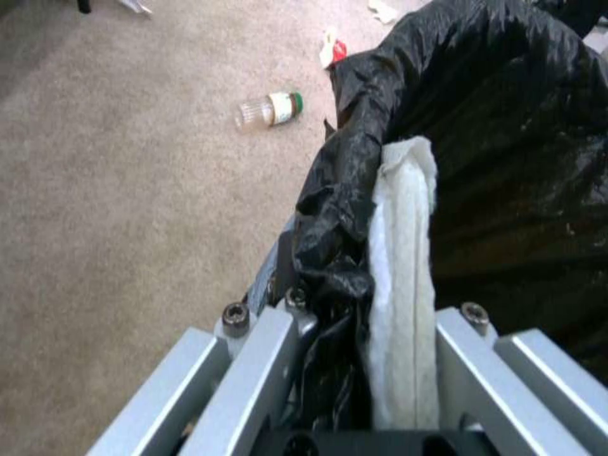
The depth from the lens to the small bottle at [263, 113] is 27.7 inches.
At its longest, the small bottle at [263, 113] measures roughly 6.4 inches.
